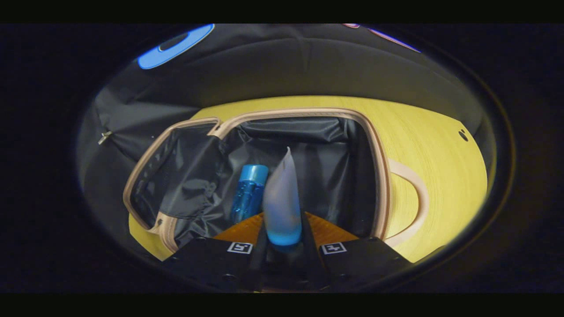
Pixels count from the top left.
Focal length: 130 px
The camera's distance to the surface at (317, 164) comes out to 20.1 cm.
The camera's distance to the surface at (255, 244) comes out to 7.6 cm.
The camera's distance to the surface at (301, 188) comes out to 18.9 cm.
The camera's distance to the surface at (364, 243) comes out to 6.0 cm.
